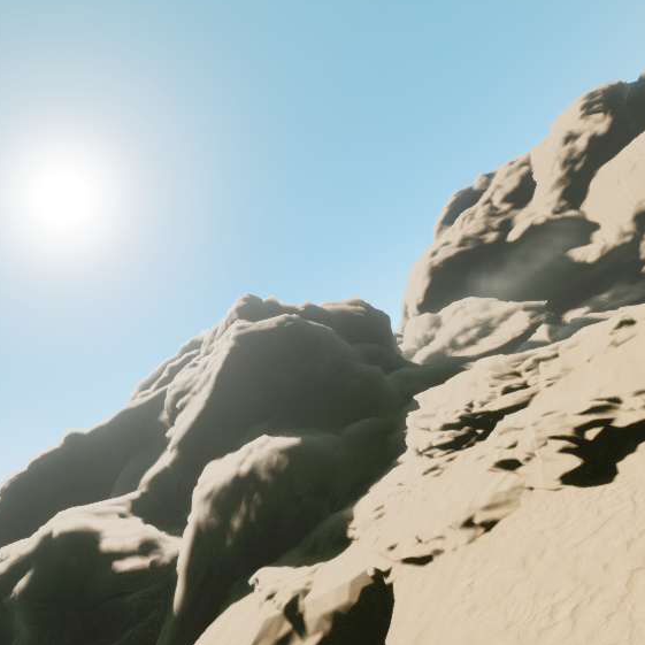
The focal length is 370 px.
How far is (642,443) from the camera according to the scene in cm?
1180

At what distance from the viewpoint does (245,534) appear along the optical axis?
22.1 metres

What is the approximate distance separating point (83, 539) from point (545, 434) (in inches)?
1032

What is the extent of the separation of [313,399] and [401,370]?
1433 centimetres

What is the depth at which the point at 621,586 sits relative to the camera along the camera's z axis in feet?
22.6

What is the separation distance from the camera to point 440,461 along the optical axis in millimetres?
18967

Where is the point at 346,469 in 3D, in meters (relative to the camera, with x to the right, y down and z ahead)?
(1.74, 11.24, 28.10)

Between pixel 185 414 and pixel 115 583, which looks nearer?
pixel 115 583

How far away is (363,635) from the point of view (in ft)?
47.0

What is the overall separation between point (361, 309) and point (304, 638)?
187 ft

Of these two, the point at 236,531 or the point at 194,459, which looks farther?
the point at 194,459

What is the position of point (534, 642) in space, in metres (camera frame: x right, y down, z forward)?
(3.77, 5.76, 6.87)

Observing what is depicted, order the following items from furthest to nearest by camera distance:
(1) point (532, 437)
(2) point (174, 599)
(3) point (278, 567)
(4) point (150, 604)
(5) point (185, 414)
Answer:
(5) point (185, 414) → (4) point (150, 604) → (2) point (174, 599) → (3) point (278, 567) → (1) point (532, 437)

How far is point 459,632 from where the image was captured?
8.15 metres

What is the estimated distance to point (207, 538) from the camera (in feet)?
75.9

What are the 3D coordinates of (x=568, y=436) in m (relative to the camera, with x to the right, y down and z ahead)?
(8.41, 3.96, 13.15)

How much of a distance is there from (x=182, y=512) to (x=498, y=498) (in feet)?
92.0

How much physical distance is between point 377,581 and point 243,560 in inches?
384

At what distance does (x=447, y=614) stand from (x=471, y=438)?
11145mm

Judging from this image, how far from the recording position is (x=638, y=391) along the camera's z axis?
42.1ft

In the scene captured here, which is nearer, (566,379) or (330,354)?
(566,379)

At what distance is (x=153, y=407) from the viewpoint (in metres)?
47.3

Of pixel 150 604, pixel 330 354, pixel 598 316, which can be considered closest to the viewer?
pixel 150 604
